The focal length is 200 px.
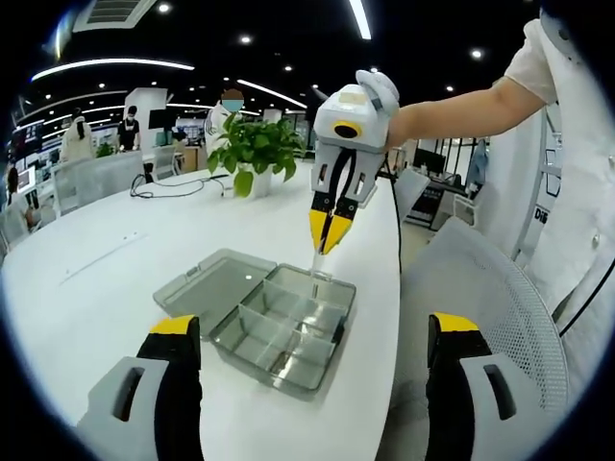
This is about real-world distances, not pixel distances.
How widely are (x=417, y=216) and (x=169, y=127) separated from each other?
4.449 meters

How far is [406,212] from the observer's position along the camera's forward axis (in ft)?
3.385

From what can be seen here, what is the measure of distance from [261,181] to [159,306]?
1.818 ft

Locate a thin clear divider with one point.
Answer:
[315, 264]

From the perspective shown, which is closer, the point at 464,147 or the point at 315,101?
the point at 315,101

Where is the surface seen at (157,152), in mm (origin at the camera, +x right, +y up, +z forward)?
(-2072, 1033, 1970)

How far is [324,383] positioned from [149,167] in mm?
2962

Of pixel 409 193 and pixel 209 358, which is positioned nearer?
pixel 209 358

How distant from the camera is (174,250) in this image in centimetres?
35.0

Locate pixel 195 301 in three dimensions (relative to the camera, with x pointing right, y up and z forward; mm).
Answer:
(-151, -93, 219)

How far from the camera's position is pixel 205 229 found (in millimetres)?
450

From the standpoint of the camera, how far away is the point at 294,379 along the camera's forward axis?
6.71 inches

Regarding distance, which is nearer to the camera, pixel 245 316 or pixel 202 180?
pixel 245 316

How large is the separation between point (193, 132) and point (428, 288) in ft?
18.690

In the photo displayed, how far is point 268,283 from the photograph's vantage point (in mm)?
245

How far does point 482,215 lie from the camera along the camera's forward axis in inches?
70.52

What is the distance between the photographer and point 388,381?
0.171 m

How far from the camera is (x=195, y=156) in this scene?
3.875m
